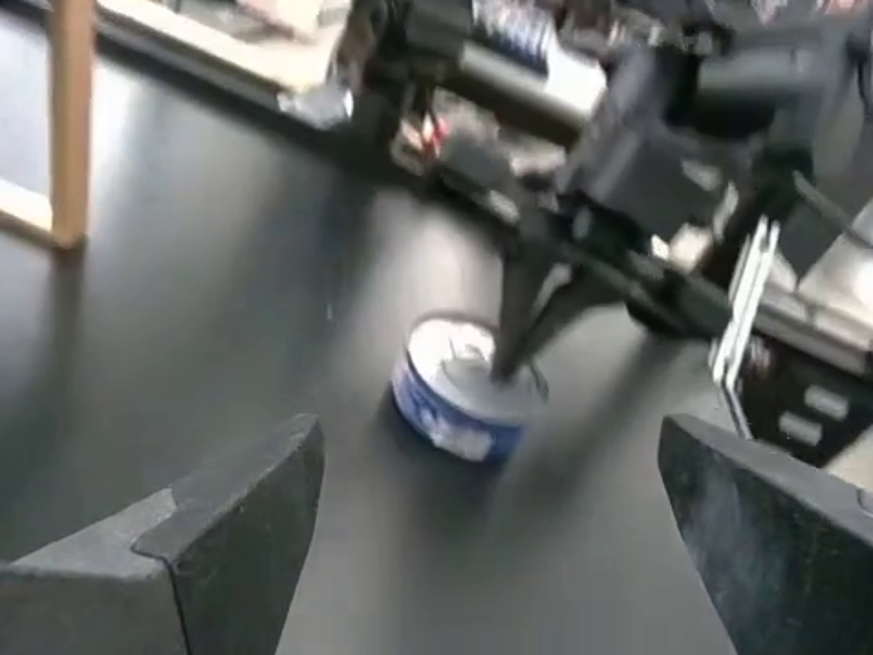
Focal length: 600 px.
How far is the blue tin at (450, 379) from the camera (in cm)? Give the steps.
Actual size ~ 7.5 cm
Opposite edges: (404, 352), (527, 425)
Apparent size = sqrt((527 - 404)**2 + (425 - 352)**2) = 143 px
Depth = focal length * actual size / apparent size = 600 * 7.5 / 143 = 31.5 cm
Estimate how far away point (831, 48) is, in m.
0.261
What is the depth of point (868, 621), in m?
0.062
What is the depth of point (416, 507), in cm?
28.0
